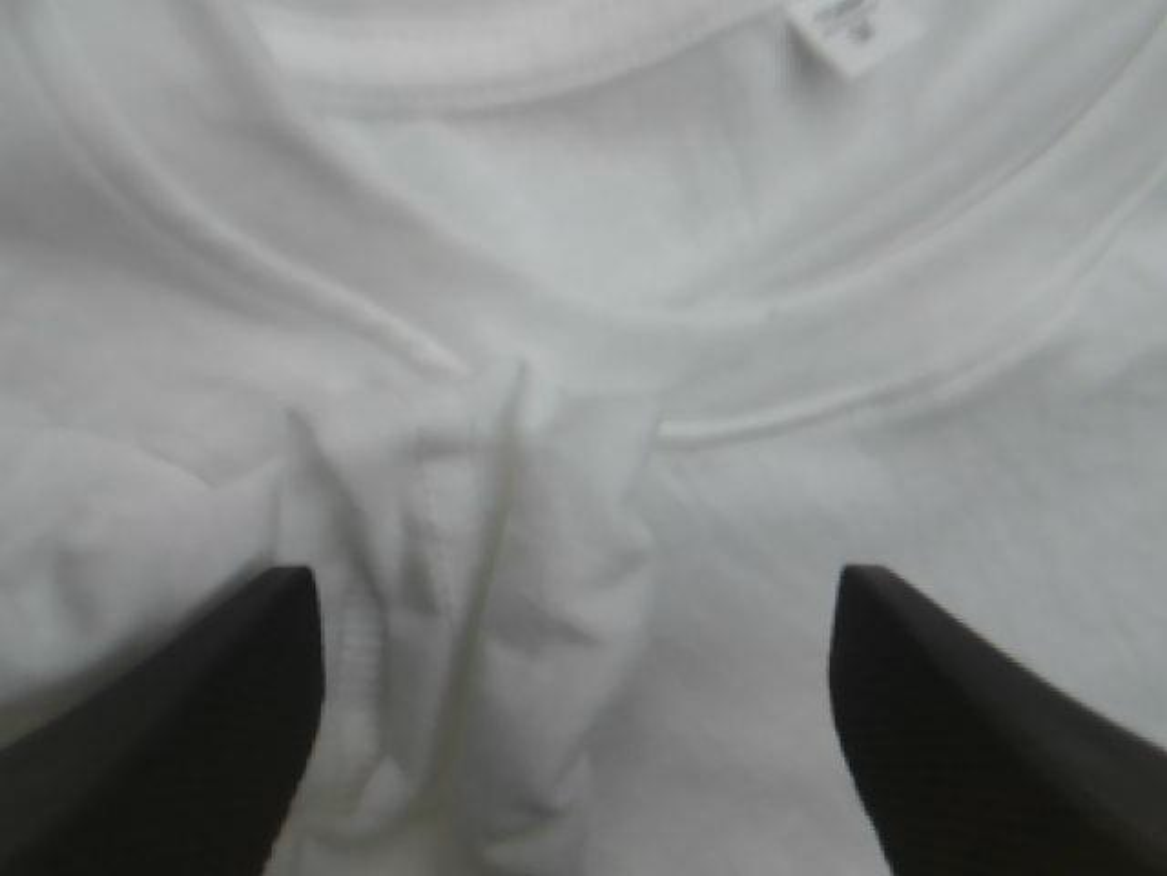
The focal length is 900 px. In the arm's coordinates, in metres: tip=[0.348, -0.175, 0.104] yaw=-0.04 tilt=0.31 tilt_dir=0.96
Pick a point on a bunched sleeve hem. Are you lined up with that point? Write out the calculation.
Bunched sleeve hem: at (491, 495)
Going straight down, the gripper lands at: (588, 630)
Gap right in the image ≈ -0.013 m
Gap up in the image ≈ 0.019 m
Image right, in the arm's axes = (cos(yaw), sin(yaw)) = (cos(-0.04), sin(-0.04)) = (0.999, -0.040)
Image up, in the arm's axes = (-sin(yaw), cos(yaw)) = (0.040, 0.999)
Move = gap right * image right + gap up * image up = -0.013 * (0.999, -0.040) + 0.019 * (0.040, 0.999) = (-0.012, 0.020) m
New position = tip + move = (0.348, -0.175) + (-0.012, 0.020) = (0.336, -0.155) m
Distance to move = sqrt((-0.012)^2 + 0.020^2) = 0.023 m
Lined up (within 0.02 m)? 0.023 >= 0.02, so no
